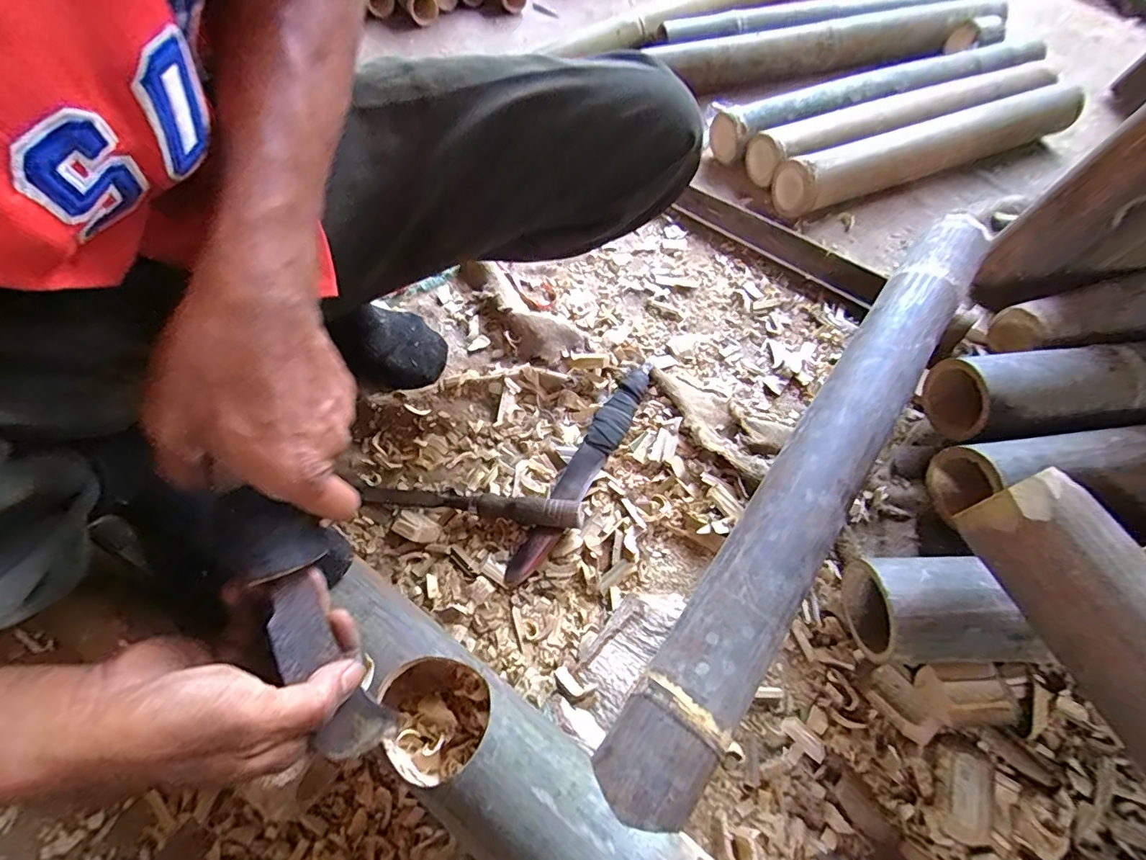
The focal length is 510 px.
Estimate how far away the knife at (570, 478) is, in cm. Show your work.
Opposite edges: (646, 366), (510, 587)
True size across the line of sight ≈ 26.4 cm
Apparent size = √((646 − 510)² + (587 − 366)²) = 259 px
Distance = focal length × true size / apparent size = 510 × 26.4 / 259 = 52.0 cm
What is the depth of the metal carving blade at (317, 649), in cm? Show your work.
Opposite edges: (274, 583), (366, 753)
True size across the line of sight ≈ 11.4 cm
Apparent size = √((366 − 274)² + (753 − 583)²) = 193 px
Distance = focal length × true size / apparent size = 510 × 11.4 / 193 = 30.1 cm
